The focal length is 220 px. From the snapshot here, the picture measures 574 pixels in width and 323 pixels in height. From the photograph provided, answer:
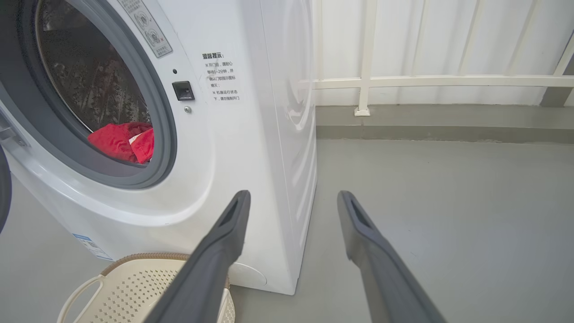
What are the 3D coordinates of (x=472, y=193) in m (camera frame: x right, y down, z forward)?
(0.582, 0.093, 0.662)

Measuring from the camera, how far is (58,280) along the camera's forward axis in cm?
57.0

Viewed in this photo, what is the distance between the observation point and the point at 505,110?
0.929 m

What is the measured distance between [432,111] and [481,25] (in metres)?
0.360

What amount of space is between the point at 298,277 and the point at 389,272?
47.9 centimetres

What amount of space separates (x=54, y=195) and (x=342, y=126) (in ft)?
3.061

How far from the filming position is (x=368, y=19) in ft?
2.587

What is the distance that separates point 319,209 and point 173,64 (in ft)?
1.817

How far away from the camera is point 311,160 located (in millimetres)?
594

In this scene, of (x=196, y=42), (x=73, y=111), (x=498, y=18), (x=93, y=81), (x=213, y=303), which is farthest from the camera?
(x=498, y=18)

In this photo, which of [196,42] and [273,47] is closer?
[196,42]

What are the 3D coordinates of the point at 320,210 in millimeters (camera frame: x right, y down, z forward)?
(108, 144, 669)

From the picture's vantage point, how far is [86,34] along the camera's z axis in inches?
17.50

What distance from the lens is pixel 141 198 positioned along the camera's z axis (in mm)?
396

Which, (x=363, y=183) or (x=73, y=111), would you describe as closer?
(x=73, y=111)

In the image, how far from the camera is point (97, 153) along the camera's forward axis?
0.413 meters

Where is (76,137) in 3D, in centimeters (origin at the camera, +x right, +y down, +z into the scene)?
(-39.8, -5.0, 40.4)

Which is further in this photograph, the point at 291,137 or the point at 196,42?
the point at 291,137

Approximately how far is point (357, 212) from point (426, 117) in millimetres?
1076

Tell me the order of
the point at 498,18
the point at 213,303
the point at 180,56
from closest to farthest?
the point at 213,303, the point at 180,56, the point at 498,18

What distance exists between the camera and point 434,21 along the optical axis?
0.797 m

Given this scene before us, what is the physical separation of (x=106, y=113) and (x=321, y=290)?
630 millimetres

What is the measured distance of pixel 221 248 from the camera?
7.0 cm
